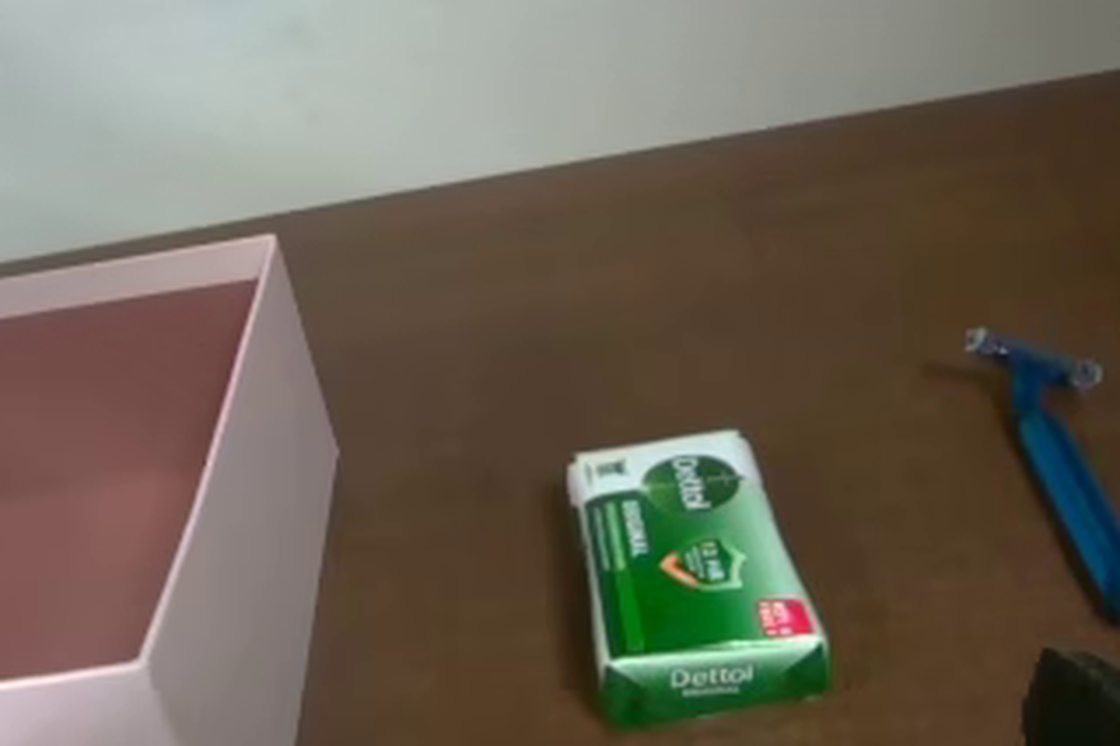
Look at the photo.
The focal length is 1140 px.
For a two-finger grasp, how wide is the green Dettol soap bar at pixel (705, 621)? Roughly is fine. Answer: 5 cm
